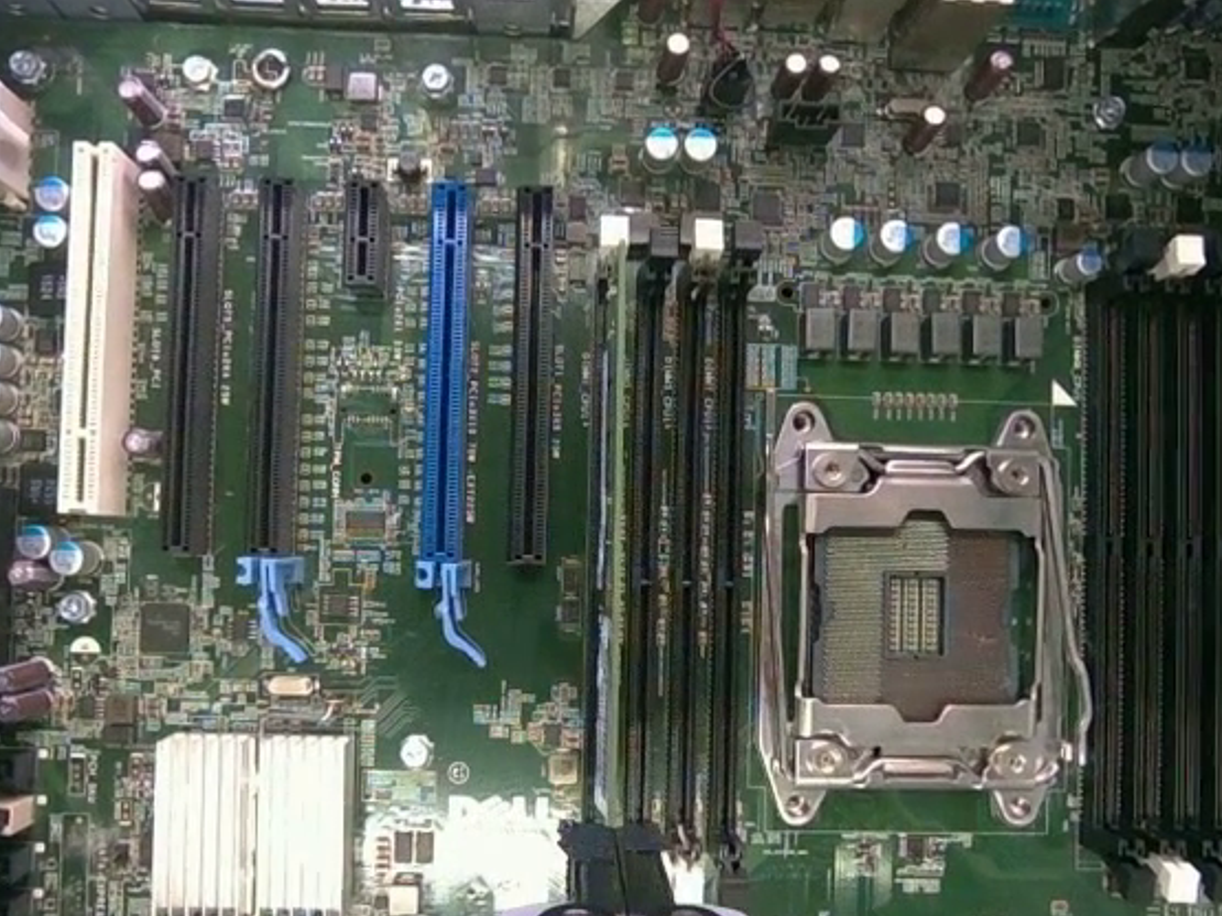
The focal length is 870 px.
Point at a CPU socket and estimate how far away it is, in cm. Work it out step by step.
Location: (917, 635)
Endpoints: (923, 448), (923, 787)
Apparent span = 787 - 448 = 339 px
Real span ≈ 8.4 cm
Distance from the camera = focal length · real span / apparent span = 870 · 8.4 / 339 = 21.6 cm
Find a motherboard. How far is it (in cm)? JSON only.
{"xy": [613, 421], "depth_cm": 21.3}
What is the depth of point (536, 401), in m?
0.215
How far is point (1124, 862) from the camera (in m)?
0.204
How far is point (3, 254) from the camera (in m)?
0.212
